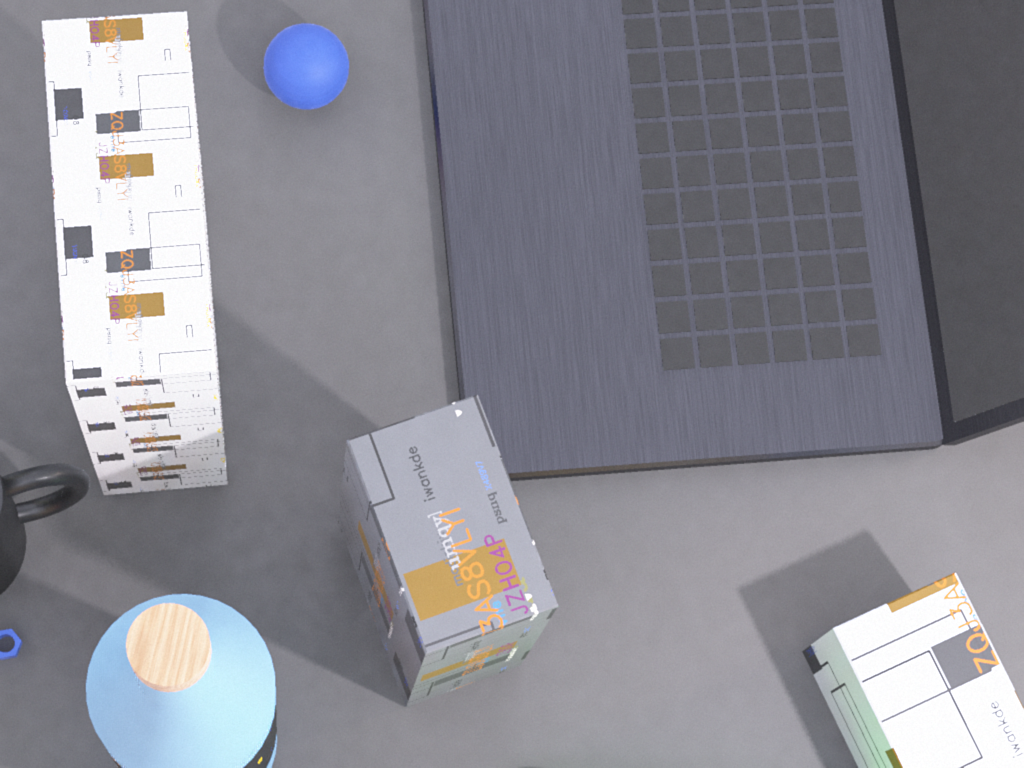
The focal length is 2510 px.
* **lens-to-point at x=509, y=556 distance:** 1.05 m.
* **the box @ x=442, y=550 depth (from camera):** 1.05 m.
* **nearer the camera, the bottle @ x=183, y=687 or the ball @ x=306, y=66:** The bottle.
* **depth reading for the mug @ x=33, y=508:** 1.18 m.
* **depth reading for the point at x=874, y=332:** 1.26 m.
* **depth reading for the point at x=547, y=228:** 1.26 m.
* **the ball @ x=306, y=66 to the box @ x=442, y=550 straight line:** 0.31 m.
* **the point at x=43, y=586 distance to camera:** 1.20 m.
